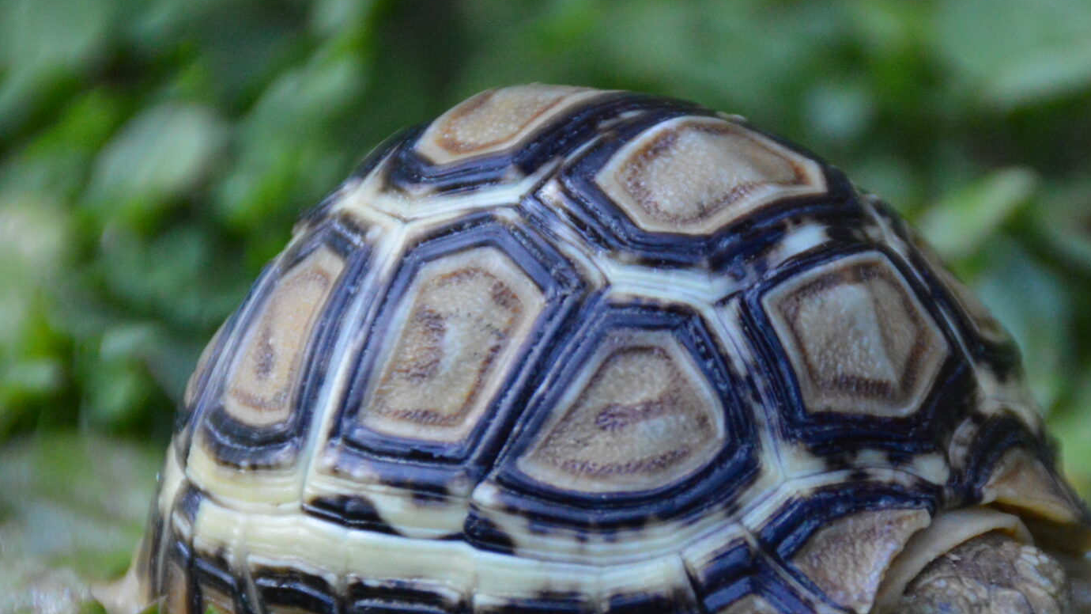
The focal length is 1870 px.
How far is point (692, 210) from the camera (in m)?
0.127
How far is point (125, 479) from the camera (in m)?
0.172
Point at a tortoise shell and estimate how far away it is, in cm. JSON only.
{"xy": [576, 426], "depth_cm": 12.2}
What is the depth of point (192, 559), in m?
0.132
